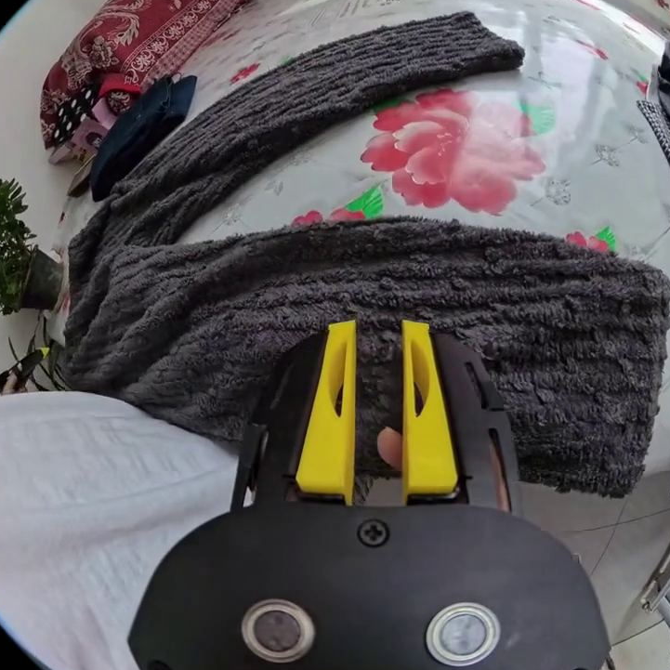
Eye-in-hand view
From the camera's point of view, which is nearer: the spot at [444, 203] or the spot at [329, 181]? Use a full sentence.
Of the spot at [444, 203] and the spot at [329, 181], the lower depth value goes to the spot at [444, 203].
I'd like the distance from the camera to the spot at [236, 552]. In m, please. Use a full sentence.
In camera coordinates, the spot at [236, 552] has a depth of 0.042 m.
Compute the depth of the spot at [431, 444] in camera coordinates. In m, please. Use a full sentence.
The camera is separated from the spot at [431, 444] by 0.066 m.
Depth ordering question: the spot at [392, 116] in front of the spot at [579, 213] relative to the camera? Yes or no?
no
